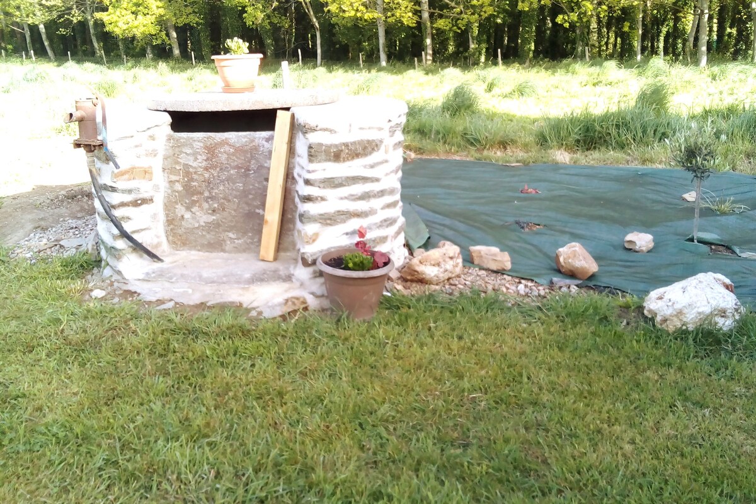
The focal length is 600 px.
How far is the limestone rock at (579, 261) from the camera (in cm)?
389.5
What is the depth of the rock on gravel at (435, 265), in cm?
379.5
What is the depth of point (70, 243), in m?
4.535
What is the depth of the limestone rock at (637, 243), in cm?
418.8
